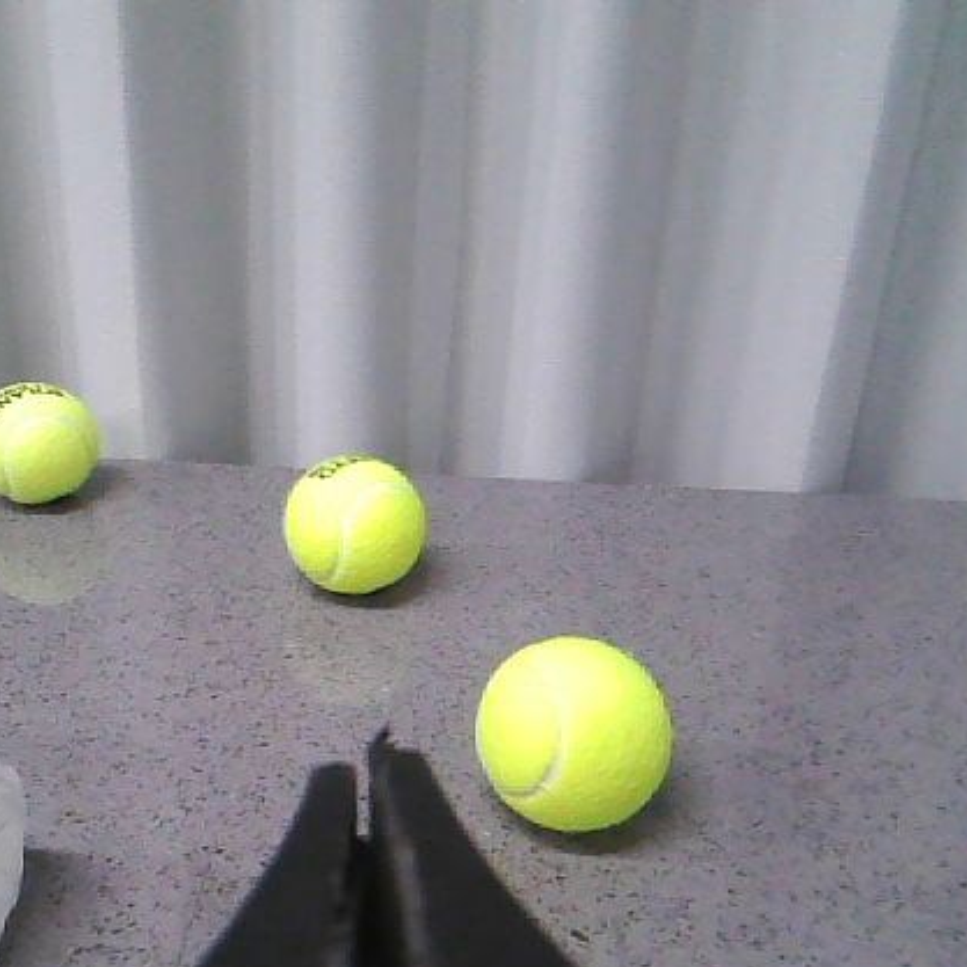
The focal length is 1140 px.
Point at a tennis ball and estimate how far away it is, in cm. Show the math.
Position in the image: (571, 720)
Endpoints: (476, 733), (671, 733)
Apparent span = 671 - 476 = 195 px
True span ≈ 6.5 cm
Distance = focal length · true span / apparent span = 1140 · 6.5 / 195 = 38.0 cm
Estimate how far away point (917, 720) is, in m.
0.468
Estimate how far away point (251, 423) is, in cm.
72.7
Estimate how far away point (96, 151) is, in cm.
62.5
